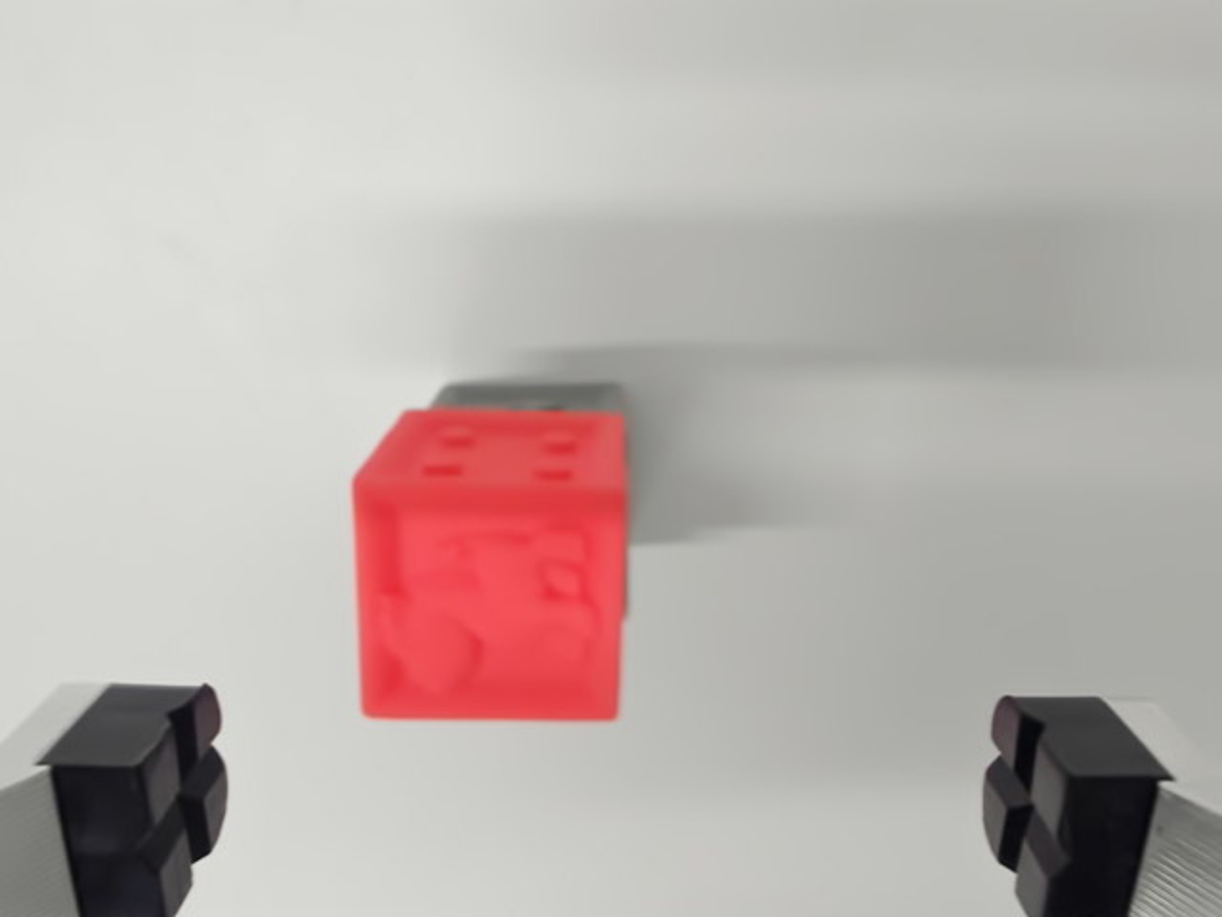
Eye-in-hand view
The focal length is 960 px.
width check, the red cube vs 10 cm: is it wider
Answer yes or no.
no
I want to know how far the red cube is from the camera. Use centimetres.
19.5
